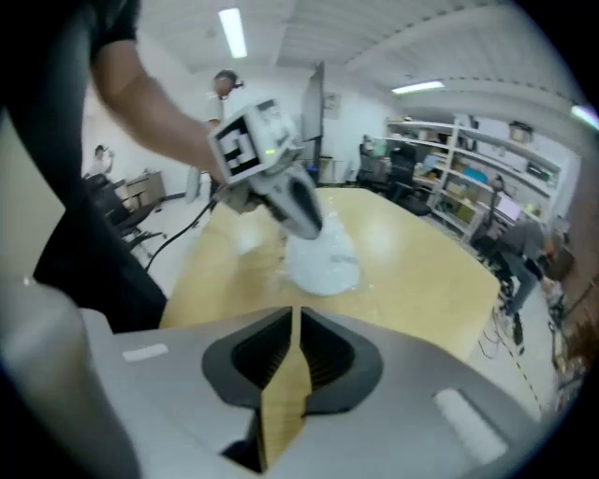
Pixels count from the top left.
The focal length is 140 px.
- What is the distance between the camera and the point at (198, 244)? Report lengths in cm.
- ~23.6 cm.
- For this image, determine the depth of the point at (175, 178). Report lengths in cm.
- ~236.8 cm.
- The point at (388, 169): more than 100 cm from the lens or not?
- Yes.
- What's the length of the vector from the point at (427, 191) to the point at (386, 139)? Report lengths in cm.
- ~244.4 cm.
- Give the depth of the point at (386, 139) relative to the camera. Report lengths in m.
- ~2.827 m.
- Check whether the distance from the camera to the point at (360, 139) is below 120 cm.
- No.
